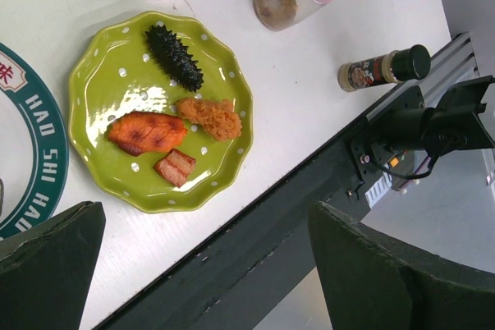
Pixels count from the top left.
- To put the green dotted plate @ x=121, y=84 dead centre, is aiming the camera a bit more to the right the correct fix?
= no
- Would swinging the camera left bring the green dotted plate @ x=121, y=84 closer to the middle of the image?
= yes
